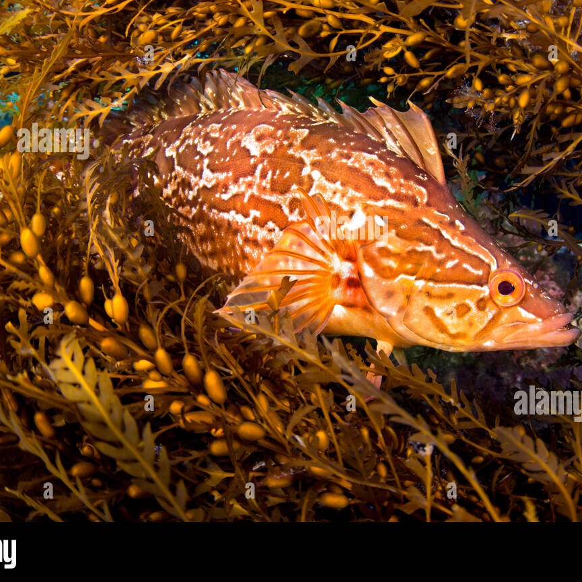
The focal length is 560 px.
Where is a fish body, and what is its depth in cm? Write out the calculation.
Position in the image: (336, 218)
Edges: (133, 113), (567, 344)
Span in the image = sqrt((567 - 133)**2 + (344 - 113)**2) = 492 px
Physical span ~ 18.0 cm
Distance from the camera = focal length * physical span / span in the image = 560 * 18.0 / 492 = 20.5 cm
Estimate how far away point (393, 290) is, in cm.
19.8
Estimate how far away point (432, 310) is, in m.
0.19
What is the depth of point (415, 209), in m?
0.20
